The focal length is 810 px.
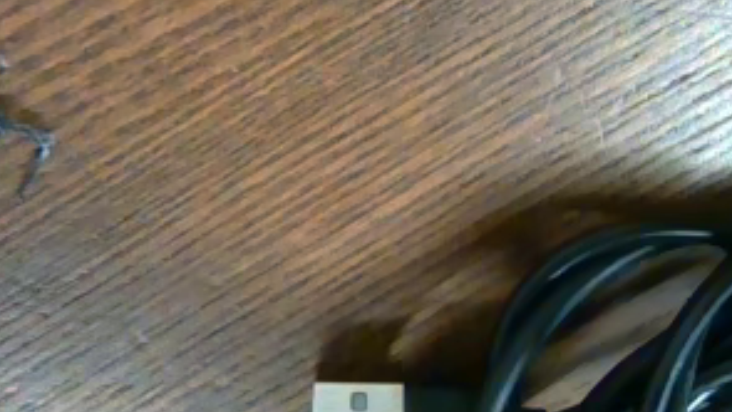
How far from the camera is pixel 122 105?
9.7cm

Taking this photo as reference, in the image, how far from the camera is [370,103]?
10.0 cm

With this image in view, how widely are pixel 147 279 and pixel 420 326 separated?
0.036 metres

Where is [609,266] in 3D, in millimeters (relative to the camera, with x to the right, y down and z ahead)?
(34, 8, 108)

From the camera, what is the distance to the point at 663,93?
0.104m

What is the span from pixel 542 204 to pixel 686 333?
2.5 centimetres

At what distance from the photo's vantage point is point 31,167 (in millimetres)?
98

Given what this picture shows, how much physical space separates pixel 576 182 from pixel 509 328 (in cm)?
2.2

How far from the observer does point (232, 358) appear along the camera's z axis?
0.366 ft

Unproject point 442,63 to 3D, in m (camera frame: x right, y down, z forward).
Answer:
(0.010, -0.018, 0.099)

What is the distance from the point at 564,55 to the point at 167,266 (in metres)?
0.057

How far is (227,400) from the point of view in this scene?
0.114 metres

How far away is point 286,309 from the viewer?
0.110 metres

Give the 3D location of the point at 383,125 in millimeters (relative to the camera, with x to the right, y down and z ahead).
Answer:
(2, -10, 101)

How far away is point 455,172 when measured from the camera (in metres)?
0.105

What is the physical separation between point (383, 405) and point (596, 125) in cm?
4.9

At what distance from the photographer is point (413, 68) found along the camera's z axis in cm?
9.9

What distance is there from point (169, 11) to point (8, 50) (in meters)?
0.017
